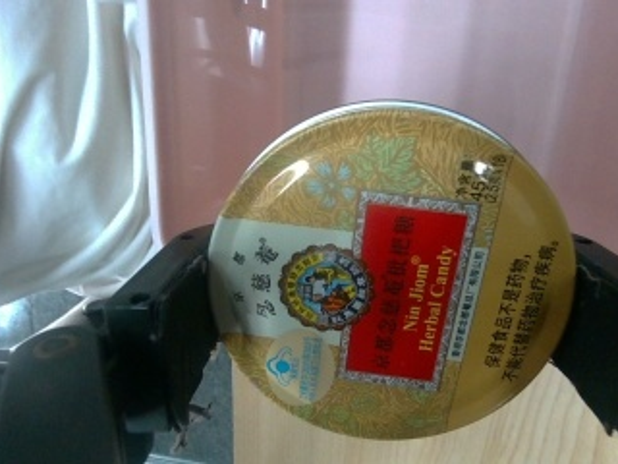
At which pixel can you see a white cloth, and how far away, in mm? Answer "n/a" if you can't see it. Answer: (22, 145), 255 mm
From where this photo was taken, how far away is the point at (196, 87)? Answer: 229 mm
